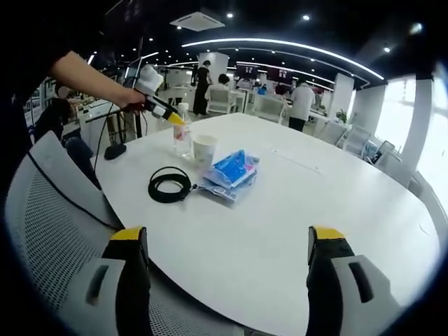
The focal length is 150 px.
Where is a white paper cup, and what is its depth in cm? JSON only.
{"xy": [204, 143], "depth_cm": 41.9}
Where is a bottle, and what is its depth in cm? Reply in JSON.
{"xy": [183, 136], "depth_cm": 44.5}
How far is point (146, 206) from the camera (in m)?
0.28
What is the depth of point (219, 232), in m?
0.26
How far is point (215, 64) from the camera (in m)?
4.85
